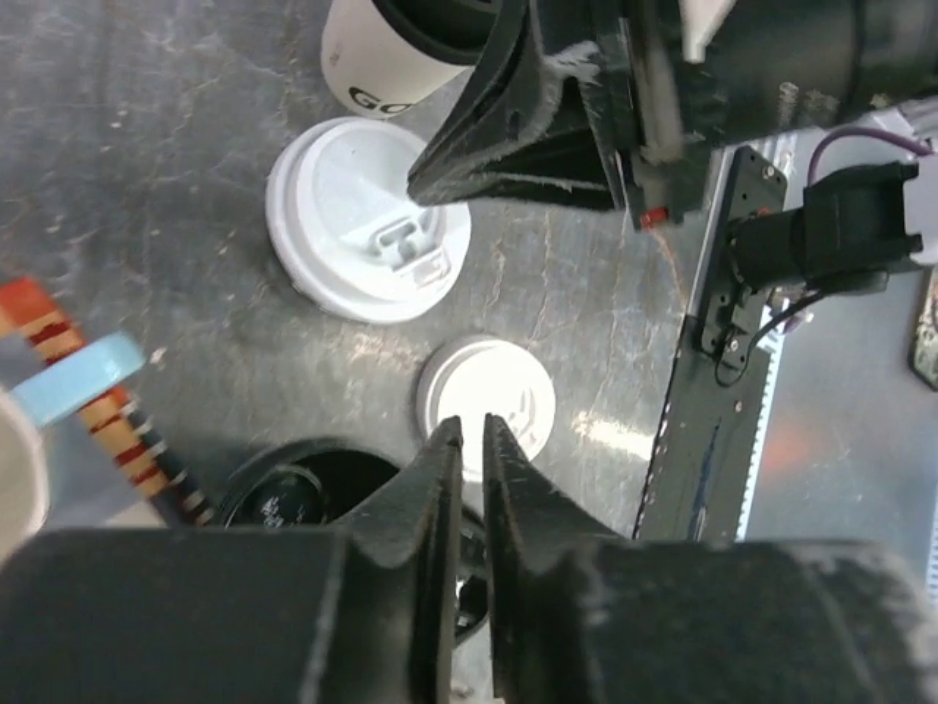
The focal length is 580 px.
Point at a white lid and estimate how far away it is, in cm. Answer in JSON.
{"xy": [479, 374], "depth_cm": 35.6}
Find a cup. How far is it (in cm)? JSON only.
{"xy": [76, 380], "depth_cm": 19.0}
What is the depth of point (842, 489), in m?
0.585
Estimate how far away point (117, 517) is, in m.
0.276
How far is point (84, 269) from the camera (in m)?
0.278
